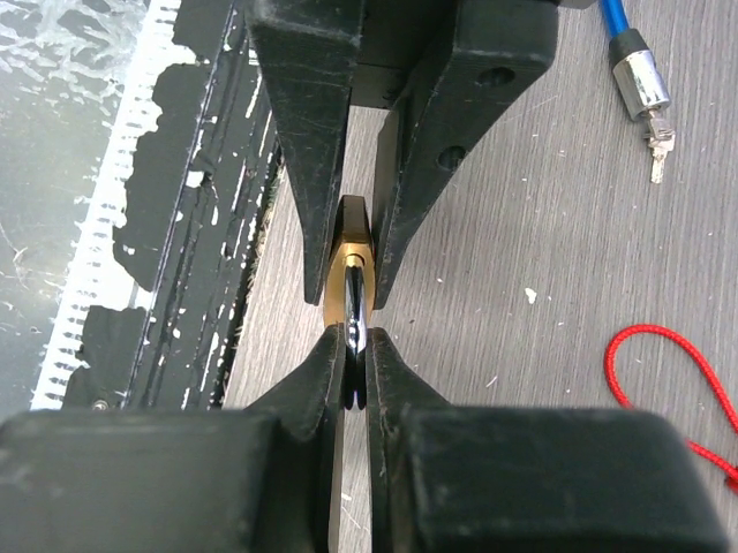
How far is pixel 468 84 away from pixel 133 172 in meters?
0.31

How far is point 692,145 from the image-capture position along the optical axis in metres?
0.32

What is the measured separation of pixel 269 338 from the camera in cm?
31.7

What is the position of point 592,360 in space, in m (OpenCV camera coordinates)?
(0.154, 0.053, 0.302)

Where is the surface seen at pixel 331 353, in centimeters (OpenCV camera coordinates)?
(-0.8, 1.8, 11.6)

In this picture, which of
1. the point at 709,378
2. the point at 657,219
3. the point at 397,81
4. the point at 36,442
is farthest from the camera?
the point at 657,219

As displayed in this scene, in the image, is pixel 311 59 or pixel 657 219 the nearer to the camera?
pixel 311 59

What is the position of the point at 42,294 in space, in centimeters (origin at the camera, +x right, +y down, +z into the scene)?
(-23.5, 0.9, 32.8)

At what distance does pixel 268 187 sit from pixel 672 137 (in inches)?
11.36

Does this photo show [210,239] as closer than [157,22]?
Yes

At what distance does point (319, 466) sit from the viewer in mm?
64

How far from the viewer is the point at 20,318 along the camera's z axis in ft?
1.07

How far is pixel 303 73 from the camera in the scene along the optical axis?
98 mm

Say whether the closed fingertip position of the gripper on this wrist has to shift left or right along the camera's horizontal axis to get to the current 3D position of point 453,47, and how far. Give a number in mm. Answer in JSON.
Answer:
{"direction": "right", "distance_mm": 21}

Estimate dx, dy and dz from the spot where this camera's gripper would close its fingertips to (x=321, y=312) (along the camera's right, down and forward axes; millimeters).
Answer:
(-27, 4, 167)

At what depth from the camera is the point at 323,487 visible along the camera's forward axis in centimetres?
6.8

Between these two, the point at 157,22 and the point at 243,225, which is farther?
the point at 157,22

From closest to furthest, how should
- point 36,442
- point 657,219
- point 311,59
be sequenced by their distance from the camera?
1. point 36,442
2. point 311,59
3. point 657,219

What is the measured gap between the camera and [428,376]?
307 mm

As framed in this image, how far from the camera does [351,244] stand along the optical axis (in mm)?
149

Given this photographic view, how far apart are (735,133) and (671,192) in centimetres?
6.4

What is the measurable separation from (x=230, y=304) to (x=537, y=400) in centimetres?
22.1

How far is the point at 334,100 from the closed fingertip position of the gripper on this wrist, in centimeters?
7.4

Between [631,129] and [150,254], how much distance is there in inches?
14.11

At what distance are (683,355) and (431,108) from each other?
0.943 ft

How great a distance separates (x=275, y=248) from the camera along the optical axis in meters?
0.33

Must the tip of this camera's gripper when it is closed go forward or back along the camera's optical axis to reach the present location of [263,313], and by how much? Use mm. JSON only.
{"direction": "forward", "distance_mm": 171}
